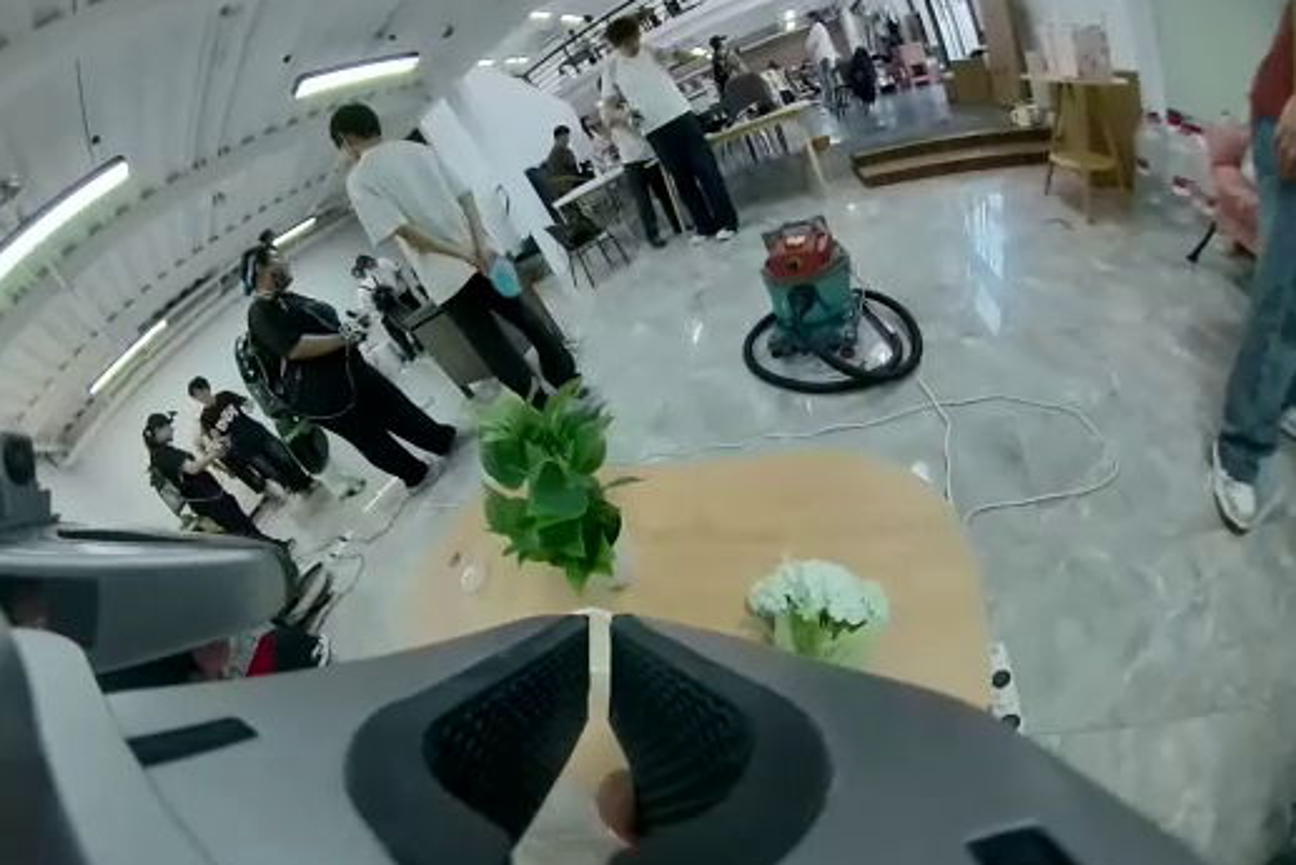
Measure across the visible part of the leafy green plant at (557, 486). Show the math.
True size ≈ 20.3 cm
Edges: (543, 410), (577, 588)
Apparent size = √((577 - 543)² + (588 - 410)²) = 181 px
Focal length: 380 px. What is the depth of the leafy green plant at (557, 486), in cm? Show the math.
Depth = focal length × true size / apparent size = 380 × 20.3 / 181 = 42.6 cm
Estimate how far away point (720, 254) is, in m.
2.469
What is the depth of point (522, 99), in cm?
383.8
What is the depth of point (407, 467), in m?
2.082
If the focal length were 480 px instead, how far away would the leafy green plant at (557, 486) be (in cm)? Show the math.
Depth = focal length × true size / apparent size = 480 × 20.3 / 181 = 53.8 cm
